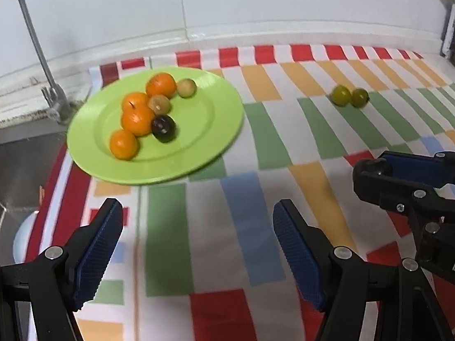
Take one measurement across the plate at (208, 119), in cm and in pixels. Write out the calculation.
True size ~ 21.5 cm
Edges: (69, 153), (240, 98)
Size in the image = sqrt((240 - 69)**2 + (153 - 98)**2) = 180 px
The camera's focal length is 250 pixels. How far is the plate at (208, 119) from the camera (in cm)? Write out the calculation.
Depth = focal length * true size / size in the image = 250 * 21.5 / 180 = 29.9 cm
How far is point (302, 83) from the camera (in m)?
0.359
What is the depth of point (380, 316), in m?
0.050
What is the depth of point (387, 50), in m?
0.428
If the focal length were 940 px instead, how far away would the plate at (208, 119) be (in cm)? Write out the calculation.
Depth = focal length * true size / size in the image = 940 * 21.5 / 180 = 112.3 cm
